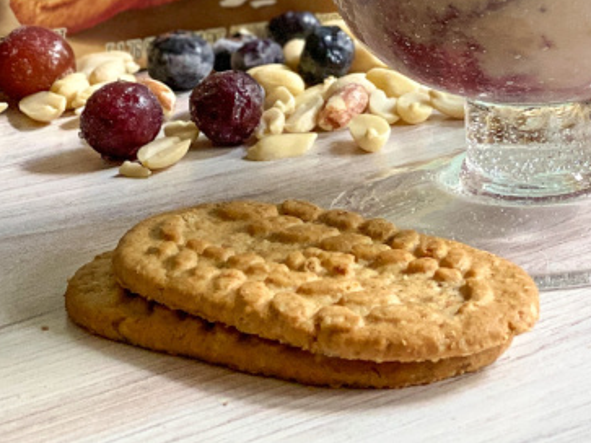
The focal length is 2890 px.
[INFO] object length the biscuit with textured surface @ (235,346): 0.084 m.
